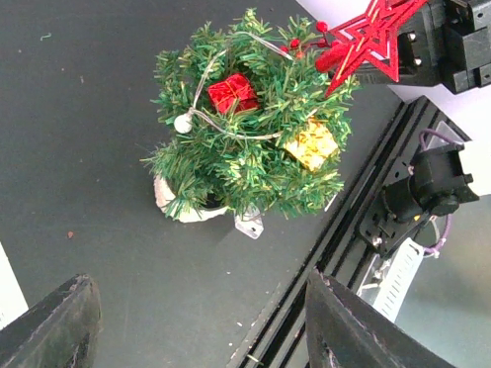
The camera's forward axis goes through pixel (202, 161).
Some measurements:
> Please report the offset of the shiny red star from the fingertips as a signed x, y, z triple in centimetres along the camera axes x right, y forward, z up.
(9.6, 13.3, 11.1)
